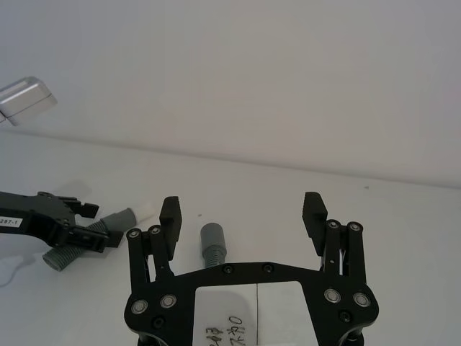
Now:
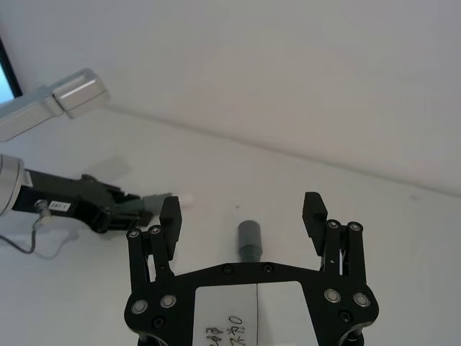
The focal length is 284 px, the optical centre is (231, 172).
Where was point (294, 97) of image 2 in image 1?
[248, 105]
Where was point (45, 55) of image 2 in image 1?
out of view
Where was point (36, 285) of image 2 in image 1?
out of view
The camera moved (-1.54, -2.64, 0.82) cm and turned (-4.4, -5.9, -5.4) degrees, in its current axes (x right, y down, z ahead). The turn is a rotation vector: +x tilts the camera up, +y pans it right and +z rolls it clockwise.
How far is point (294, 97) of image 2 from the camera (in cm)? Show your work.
Same point in image 1: (248, 105)
Lens distortion: small
Without the rotation = (248, 105) rotated by (4.4, 5.9, 5.4) degrees = (286, 84)
Parallax in y = 84 - 97 = -13 px
Pixels from centre = 84 - 172 = -88 px
Depth = (focal length * move down - pixels from centre * move ahead) / parallax = (284 * (-2.64) - (-88) * 0.82) / (-13) = (-749.76 - (-72.16)) / (-13) = -677.6 / (-13) = 52.1 cm
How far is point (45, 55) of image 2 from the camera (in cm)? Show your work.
Same point in image 1: out of view, so can't triangulate
Depth by eye ≈ 66.0 cm
